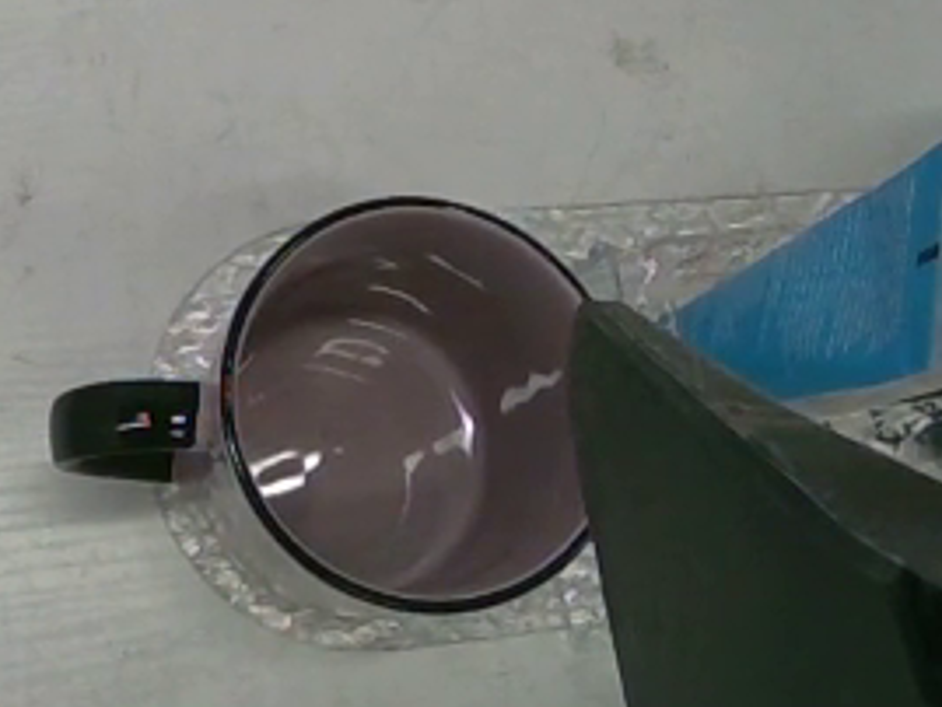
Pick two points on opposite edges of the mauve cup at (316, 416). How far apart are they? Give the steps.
True size ~ 7.8 cm
Edge pixels: (316, 222), (316, 596)
Size in pixels = 596 - 222 = 374 px
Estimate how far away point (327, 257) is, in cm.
31.6
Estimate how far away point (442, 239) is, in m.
0.315
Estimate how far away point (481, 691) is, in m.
0.360
